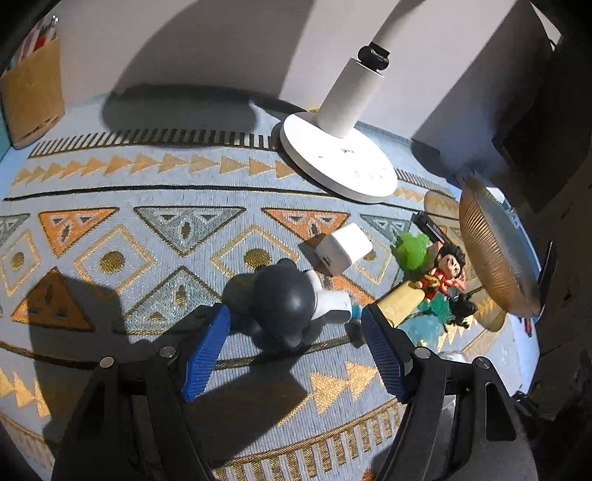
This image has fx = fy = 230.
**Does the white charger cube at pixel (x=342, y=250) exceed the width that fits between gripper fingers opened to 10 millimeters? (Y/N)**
Y

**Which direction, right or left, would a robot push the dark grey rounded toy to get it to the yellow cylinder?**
right

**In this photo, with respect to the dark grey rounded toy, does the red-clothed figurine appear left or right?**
right

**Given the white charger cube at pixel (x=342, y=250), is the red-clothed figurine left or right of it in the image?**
right

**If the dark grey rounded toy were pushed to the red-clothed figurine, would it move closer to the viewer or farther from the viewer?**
farther

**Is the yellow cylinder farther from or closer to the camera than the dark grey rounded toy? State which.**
farther

